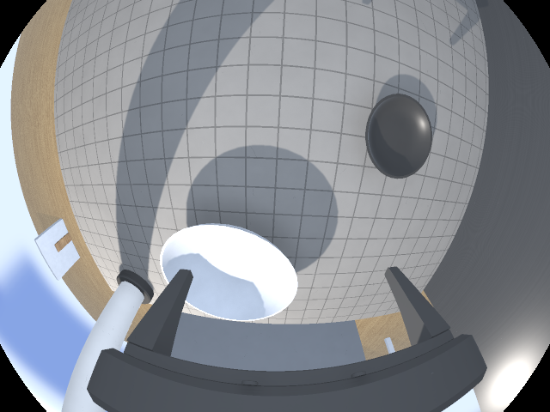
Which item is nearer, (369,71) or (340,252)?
(369,71)

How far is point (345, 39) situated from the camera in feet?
0.456

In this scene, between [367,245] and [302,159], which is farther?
[367,245]

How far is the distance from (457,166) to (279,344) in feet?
2.380

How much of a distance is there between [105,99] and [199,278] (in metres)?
0.303

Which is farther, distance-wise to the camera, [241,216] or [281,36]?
[241,216]

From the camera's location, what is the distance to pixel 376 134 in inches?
7.13

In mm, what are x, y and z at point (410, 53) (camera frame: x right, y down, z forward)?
(162, -182, 135)

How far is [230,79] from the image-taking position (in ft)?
0.535

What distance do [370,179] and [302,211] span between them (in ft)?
0.302

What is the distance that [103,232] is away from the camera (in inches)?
9.99

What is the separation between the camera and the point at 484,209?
0.768 feet

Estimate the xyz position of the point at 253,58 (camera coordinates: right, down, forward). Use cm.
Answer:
(-2.1, -14.9, 15.3)

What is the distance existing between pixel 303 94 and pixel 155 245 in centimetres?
29.4

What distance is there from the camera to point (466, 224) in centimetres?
28.8

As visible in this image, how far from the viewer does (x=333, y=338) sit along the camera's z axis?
583 mm

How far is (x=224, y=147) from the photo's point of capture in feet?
0.641
